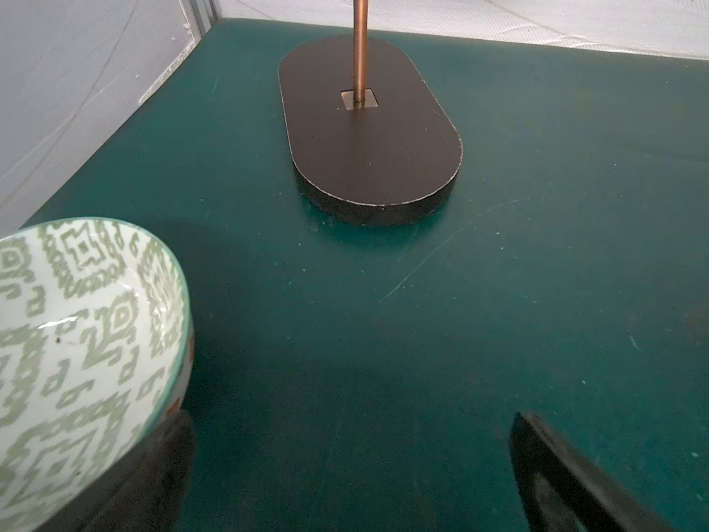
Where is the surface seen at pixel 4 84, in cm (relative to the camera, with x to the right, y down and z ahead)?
(-26.1, -12.7, 23.5)

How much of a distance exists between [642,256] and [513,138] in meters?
0.113

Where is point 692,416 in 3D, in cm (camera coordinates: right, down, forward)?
(14.7, 6.1, 14.9)

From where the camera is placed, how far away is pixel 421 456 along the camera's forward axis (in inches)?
5.60

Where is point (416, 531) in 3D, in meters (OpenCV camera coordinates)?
(0.023, 0.093, 0.130)

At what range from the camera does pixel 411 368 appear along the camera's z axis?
0.528ft

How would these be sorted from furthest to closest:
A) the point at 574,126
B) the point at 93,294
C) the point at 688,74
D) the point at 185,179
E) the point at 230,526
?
the point at 688,74
the point at 574,126
the point at 185,179
the point at 93,294
the point at 230,526

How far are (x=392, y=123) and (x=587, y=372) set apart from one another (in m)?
0.180

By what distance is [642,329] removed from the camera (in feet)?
0.557

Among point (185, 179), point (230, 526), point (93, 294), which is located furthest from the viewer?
point (185, 179)

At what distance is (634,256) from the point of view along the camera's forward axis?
7.60 inches

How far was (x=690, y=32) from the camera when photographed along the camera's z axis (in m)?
0.301

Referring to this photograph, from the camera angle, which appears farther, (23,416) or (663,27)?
(663,27)

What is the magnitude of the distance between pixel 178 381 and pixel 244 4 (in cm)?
38.8

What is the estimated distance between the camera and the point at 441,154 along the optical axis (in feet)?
0.705

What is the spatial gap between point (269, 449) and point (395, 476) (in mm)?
54

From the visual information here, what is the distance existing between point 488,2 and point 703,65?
8.09 inches

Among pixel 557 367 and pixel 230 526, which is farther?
pixel 557 367

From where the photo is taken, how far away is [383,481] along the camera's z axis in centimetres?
13.8

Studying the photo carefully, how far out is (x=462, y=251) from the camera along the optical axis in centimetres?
19.6

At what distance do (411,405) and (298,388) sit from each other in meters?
0.052

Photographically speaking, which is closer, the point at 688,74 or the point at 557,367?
the point at 557,367

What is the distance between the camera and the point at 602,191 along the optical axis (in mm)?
220
